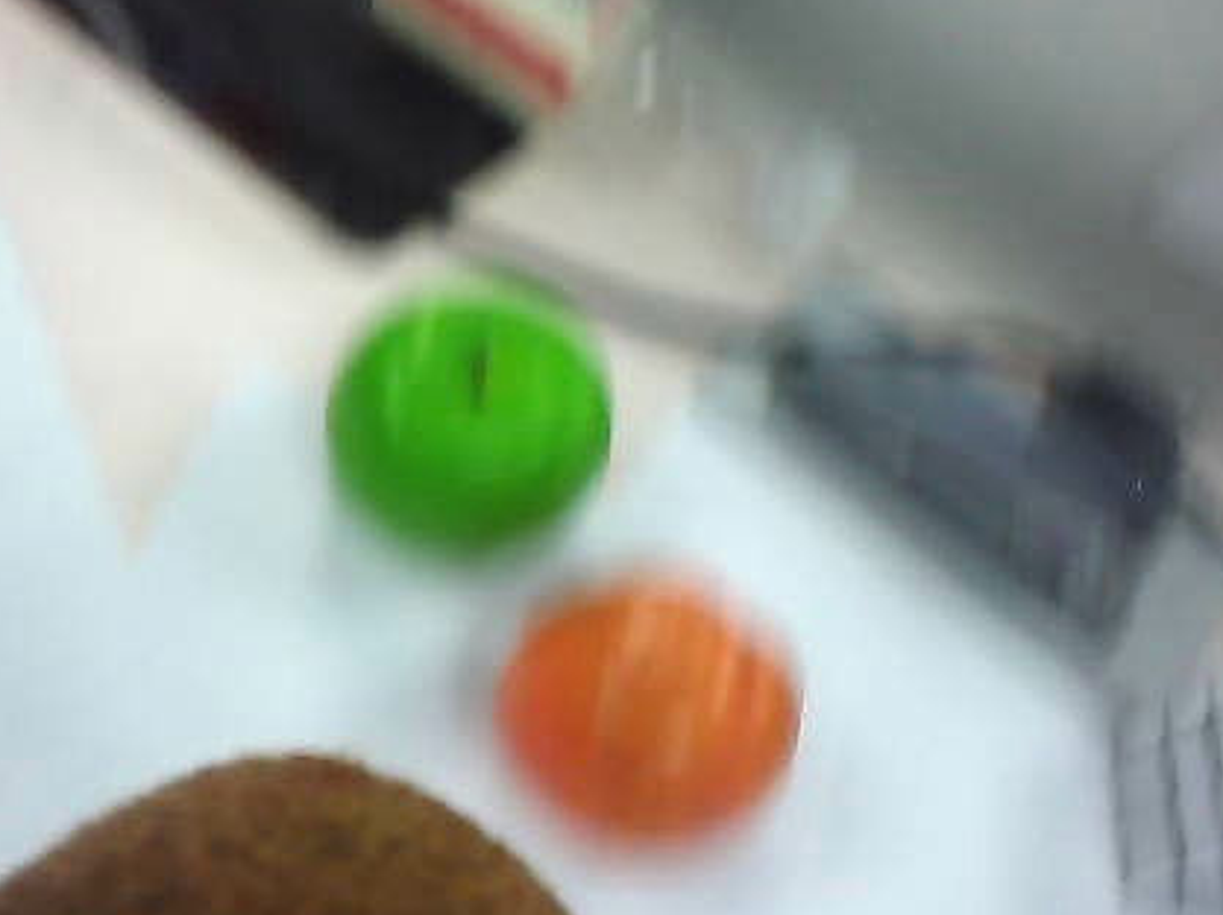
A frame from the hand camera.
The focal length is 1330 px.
Q: Please work out how wide the apple seen at <467, 406> is.
A: 7.9 cm
Q: How wide is the orange from the gripper's point of view?
A: 6.9 cm
Q: What distance separates the orange from the camera?
A: 31.2 cm
